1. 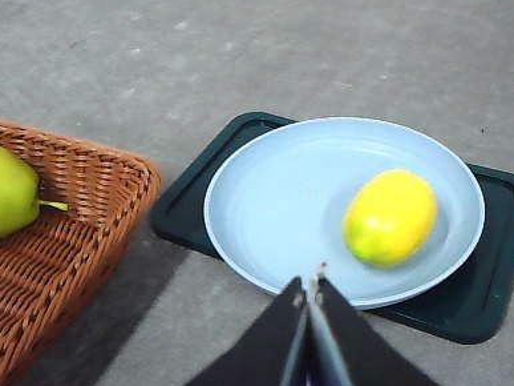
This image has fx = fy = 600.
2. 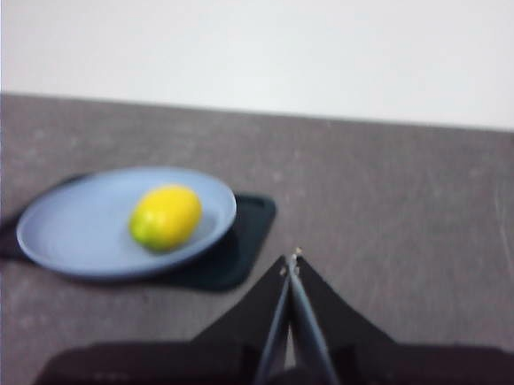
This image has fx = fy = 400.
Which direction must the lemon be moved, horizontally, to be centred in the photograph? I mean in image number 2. right
